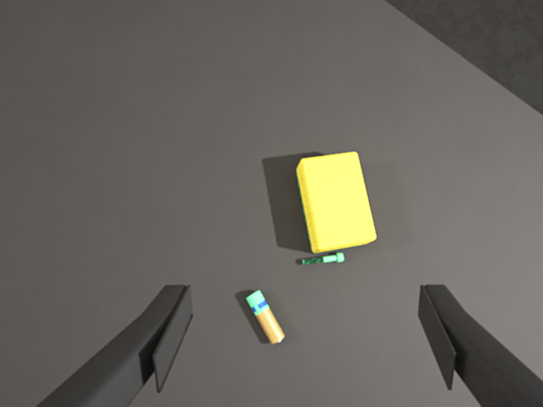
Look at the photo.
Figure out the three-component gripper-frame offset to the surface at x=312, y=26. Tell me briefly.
0.007 m to the right, 0.105 m up and 0.431 m forward.
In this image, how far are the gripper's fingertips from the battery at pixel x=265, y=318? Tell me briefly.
Estimated at 0.289 m.
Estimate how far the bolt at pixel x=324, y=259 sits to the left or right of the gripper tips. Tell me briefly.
About 0.016 m to the right.
